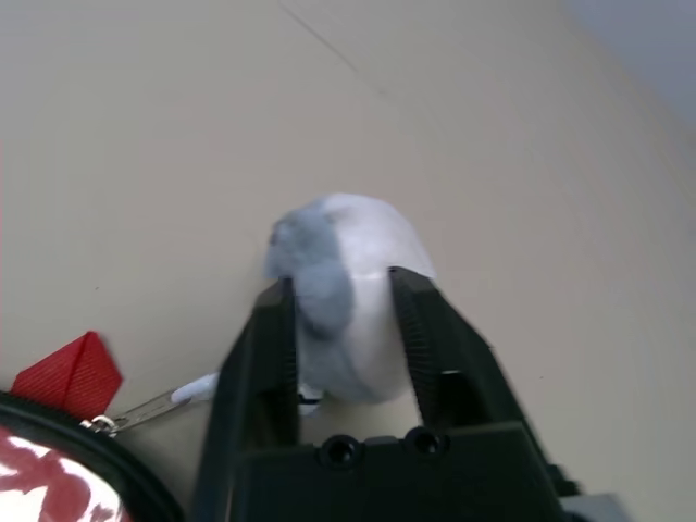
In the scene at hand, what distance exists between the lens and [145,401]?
0.15 metres

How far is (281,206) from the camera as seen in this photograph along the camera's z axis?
19.5 centimetres

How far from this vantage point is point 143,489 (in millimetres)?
133

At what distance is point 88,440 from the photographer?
0.432ft

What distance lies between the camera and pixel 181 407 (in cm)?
15.4

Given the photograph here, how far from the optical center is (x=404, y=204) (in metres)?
0.23

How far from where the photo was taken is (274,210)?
0.19 m
